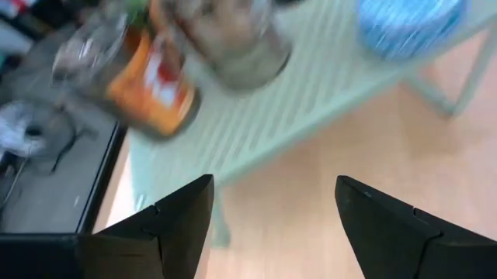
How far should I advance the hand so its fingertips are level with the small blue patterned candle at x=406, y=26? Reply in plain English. The approach-axis offset between the TCP and the small blue patterned candle at x=406, y=26 is 6 cm.
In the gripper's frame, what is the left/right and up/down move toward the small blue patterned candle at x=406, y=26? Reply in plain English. To line the gripper up with the small blue patterned candle at x=406, y=26 in its own frame, it should move 8 cm to the right and 7 cm up.
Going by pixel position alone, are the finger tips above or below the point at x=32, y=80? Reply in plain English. In the image, the finger tips are below the point at x=32, y=80.
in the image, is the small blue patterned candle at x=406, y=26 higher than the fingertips Yes.
